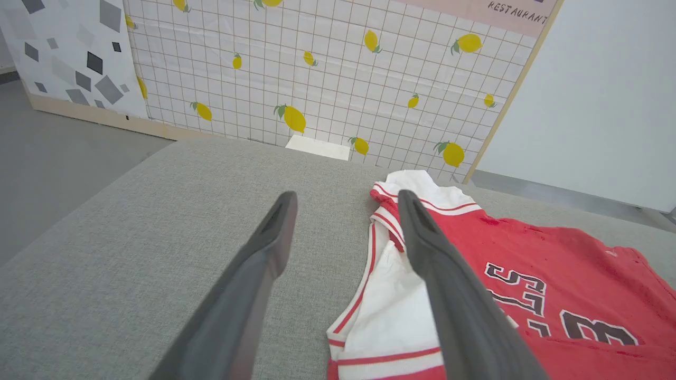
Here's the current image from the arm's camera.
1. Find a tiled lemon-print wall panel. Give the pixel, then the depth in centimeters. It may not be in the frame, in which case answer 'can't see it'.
317,68, 82.4 cm
